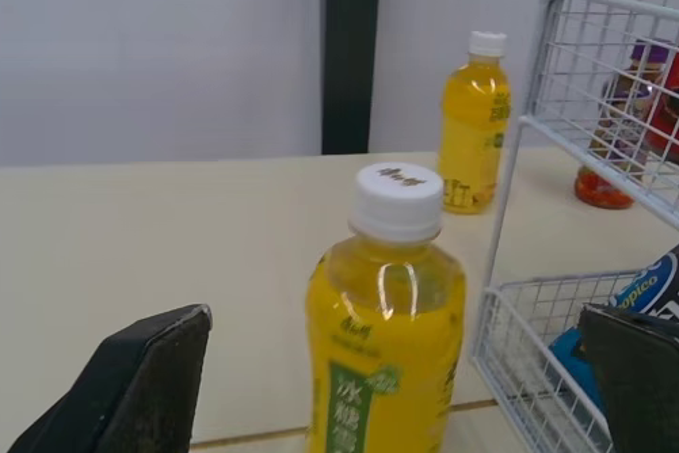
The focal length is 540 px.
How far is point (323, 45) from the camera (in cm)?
68.5
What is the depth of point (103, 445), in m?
0.06
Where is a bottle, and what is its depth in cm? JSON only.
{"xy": [382, 350], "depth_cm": 17.5}
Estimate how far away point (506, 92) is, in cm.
44.6
